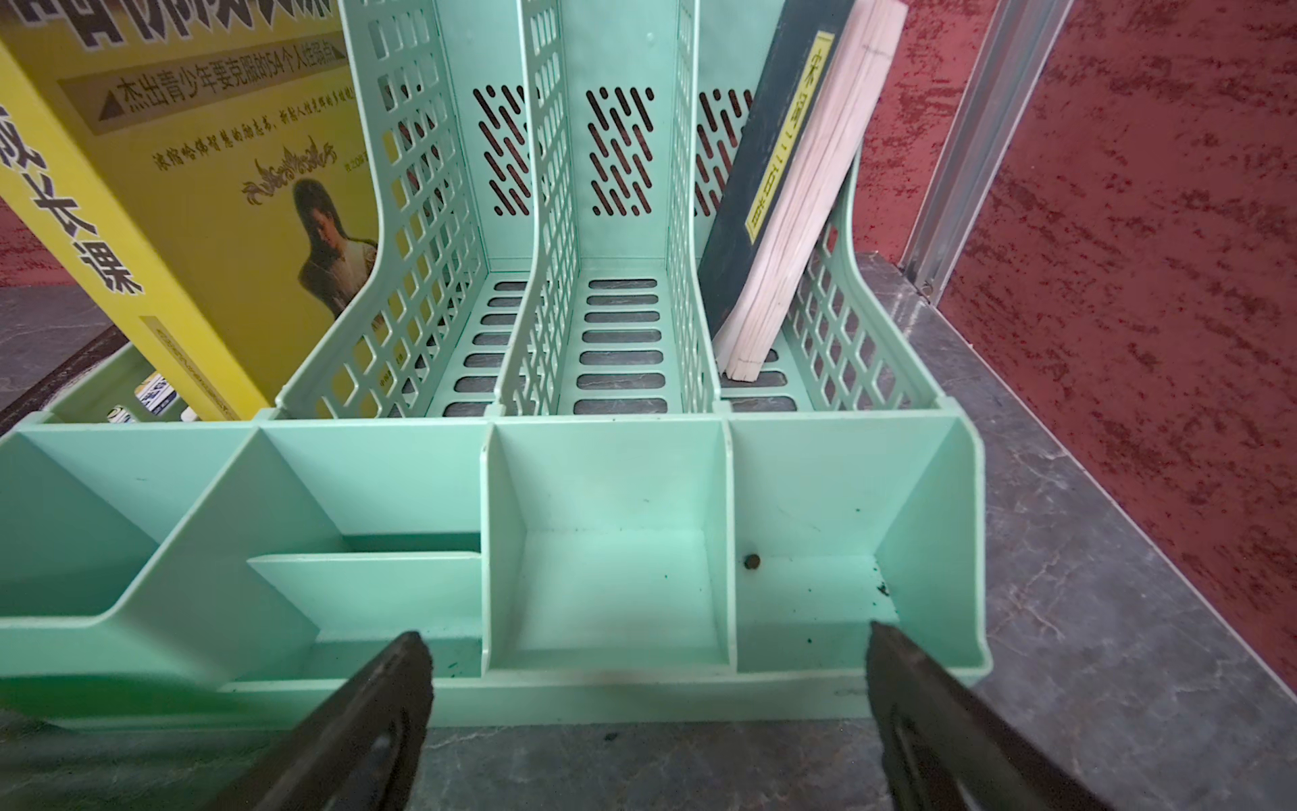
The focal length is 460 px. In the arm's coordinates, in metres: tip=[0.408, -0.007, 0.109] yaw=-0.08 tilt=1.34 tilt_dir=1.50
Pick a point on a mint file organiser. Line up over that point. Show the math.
Mint file organiser: pixel (611, 561)
Where the gripper would land: (651, 789)
Offset right in the picture ~ -0.015 m
Offset up in the picture ~ 0.066 m
Picture right, in the arm's axes = (cos(yaw), sin(yaw)) = (cos(-0.08), sin(-0.08)) = (0.997, -0.080)
Picture up, in the arm's axes = (-sin(yaw), cos(yaw)) = (0.080, 0.997)
Move = offset right * picture right + offset up * picture up = -0.015 * (0.997, -0.080) + 0.066 * (0.080, 0.997) = (-0.010, 0.067) m
Goal = tip + move = (0.408, -0.007) + (-0.010, 0.067) = (0.398, 0.060) m
Length of the move = sqrt((-0.010)**2 + 0.067**2) = 0.068 m
Lined up before moving (within 0.02 m)? 0.068 >= 0.02, so no
